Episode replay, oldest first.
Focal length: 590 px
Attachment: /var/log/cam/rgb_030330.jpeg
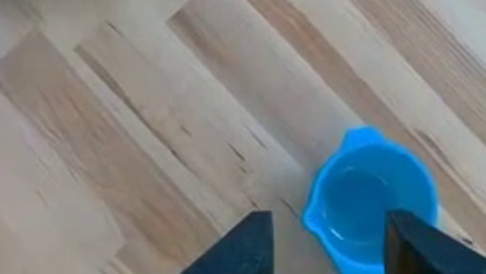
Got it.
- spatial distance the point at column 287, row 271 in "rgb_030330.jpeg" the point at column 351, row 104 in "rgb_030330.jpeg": 10.1cm
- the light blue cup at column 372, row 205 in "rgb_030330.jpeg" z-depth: 30.8cm
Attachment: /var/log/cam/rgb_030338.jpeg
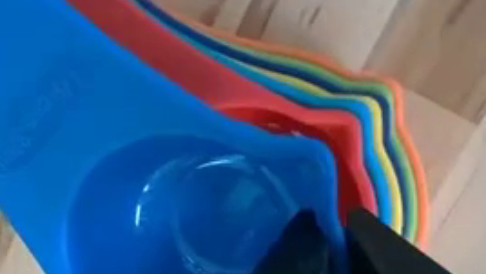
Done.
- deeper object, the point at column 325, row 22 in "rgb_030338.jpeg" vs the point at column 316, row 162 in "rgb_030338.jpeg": the point at column 325, row 22 in "rgb_030338.jpeg"
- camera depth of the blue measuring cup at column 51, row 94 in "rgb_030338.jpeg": 10.7cm
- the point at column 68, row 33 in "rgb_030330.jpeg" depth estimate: 33.0cm
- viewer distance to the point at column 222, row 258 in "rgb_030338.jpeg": 11.1cm
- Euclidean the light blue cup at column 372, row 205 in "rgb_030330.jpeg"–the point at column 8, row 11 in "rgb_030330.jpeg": 22.3cm
